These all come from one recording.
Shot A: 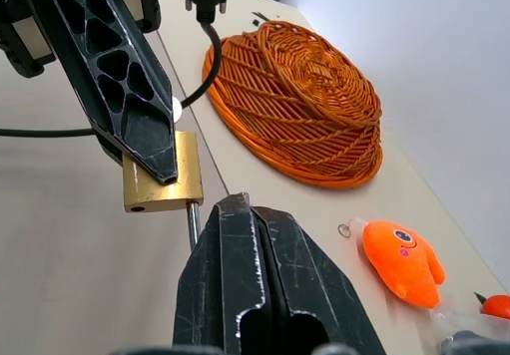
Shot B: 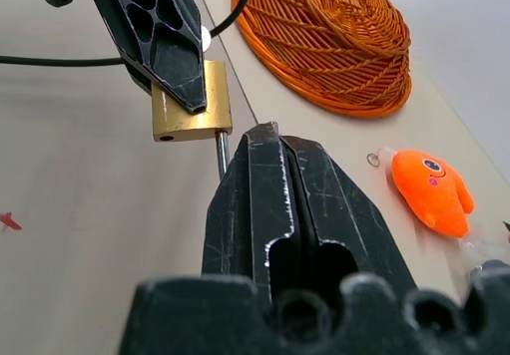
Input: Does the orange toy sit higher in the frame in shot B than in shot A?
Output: yes
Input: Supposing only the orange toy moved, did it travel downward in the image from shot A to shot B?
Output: no
